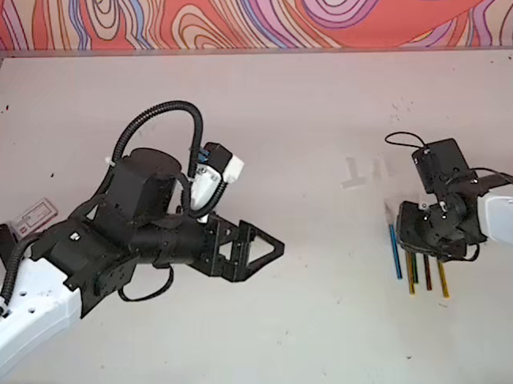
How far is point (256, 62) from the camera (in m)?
1.25
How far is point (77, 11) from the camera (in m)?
1.19
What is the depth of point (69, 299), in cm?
51.1
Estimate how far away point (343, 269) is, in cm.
92.0
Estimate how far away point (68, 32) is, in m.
1.23
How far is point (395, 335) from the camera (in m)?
0.87
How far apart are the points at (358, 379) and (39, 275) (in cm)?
51.8
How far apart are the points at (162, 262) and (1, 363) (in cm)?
20.3
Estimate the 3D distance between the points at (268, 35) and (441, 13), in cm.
36.3
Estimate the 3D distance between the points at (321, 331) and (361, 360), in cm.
6.9
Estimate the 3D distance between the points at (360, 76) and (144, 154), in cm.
69.8
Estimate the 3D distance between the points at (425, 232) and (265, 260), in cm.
27.8
